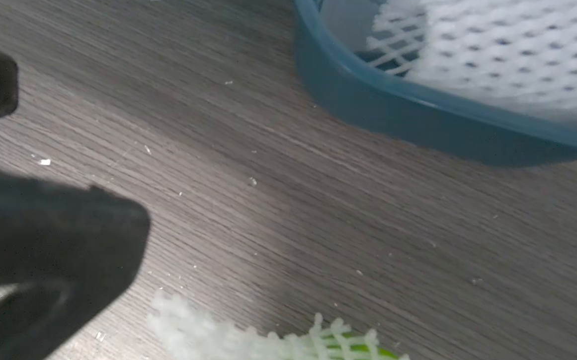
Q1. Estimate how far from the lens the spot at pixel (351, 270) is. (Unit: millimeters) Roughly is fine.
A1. 176

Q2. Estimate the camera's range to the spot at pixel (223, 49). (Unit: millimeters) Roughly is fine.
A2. 188

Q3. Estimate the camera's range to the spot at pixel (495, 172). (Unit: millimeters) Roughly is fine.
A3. 191

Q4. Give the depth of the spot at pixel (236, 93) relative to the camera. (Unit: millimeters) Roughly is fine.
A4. 184

